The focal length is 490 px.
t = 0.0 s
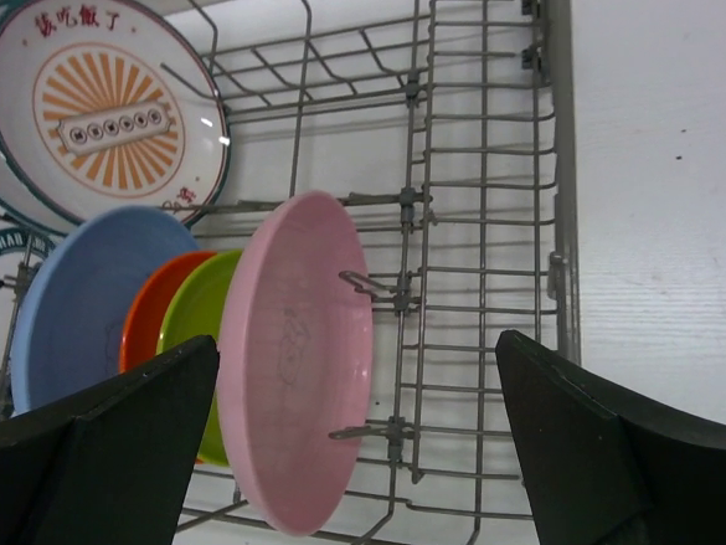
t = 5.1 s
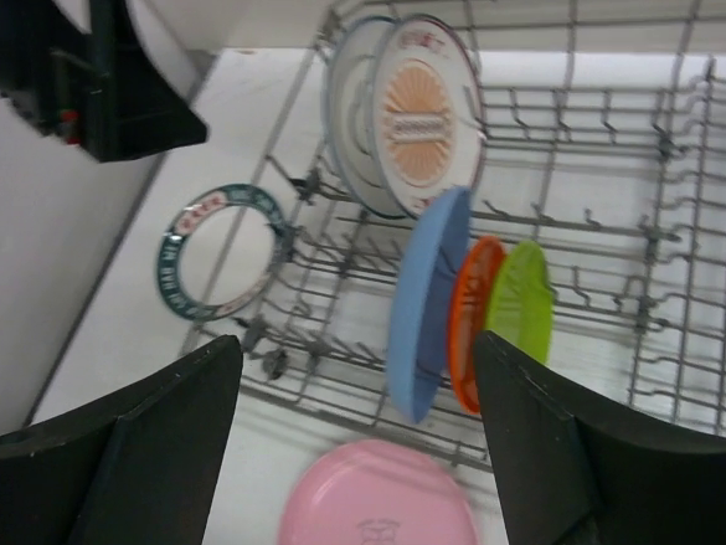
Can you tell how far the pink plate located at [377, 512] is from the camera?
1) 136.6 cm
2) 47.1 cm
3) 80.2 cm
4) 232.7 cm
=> 2)
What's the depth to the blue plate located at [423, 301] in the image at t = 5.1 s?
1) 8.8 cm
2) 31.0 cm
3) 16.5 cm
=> 2)
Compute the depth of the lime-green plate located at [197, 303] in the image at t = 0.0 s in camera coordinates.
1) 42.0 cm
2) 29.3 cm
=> 2)
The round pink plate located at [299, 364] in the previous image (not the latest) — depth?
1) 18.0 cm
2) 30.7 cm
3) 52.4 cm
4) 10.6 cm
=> 2)
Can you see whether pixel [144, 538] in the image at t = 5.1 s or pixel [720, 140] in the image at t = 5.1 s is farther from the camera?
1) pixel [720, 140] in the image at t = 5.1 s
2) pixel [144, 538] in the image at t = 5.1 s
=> 1)
